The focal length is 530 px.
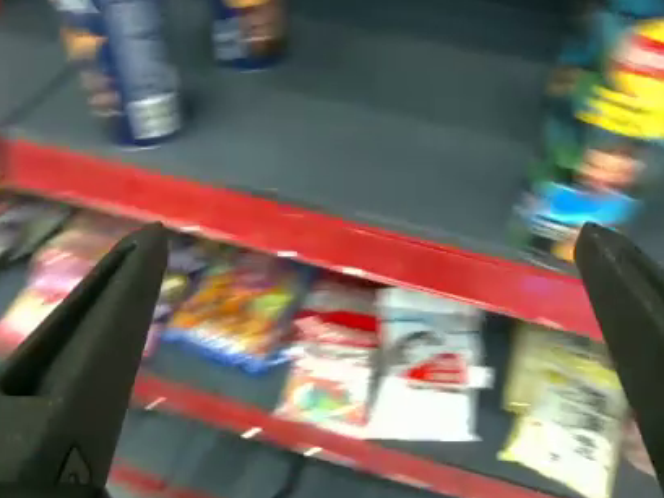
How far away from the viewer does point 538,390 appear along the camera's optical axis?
74.6 cm

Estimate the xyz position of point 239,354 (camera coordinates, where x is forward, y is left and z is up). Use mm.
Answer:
(762, 135, -153)

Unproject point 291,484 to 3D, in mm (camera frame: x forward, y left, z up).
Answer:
(1036, 81, -467)

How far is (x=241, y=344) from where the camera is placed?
0.77 m

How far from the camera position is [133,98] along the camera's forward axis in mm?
397

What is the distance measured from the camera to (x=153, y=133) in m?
0.43

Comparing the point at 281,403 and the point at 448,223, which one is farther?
the point at 281,403

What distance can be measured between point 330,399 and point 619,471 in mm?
402

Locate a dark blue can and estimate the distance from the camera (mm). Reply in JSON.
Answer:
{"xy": [127, 49], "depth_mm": 369}

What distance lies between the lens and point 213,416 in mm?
764

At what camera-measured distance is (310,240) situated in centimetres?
40.9

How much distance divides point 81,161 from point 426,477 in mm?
576

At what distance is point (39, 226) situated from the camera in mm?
921

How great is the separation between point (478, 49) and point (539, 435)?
501 millimetres

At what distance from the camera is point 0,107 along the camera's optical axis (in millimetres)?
483

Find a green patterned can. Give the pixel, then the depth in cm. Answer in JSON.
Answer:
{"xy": [632, 106], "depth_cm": 27.5}

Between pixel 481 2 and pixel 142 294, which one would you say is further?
pixel 481 2

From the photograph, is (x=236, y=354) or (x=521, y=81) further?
(x=236, y=354)

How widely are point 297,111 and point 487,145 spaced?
173mm
